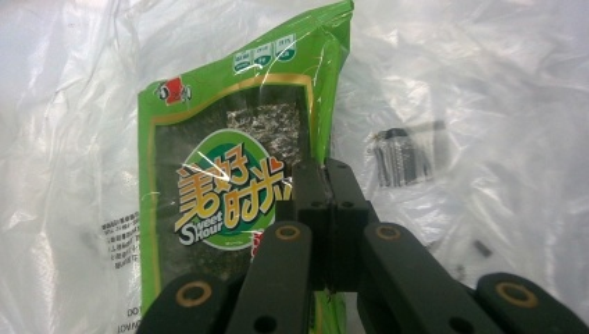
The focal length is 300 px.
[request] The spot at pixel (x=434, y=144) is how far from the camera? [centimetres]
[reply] Estimated at 13.1 cm.
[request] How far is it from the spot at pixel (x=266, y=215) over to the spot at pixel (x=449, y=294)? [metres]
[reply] Roughly 0.074 m in a straight line.
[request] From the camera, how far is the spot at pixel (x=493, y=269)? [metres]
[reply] 0.115 m.
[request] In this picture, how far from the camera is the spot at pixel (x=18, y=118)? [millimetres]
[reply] 222 mm.
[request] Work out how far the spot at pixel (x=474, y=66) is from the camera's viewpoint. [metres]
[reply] Roughly 0.131 m from the viewpoint.
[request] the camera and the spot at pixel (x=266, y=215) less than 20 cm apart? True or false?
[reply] True.
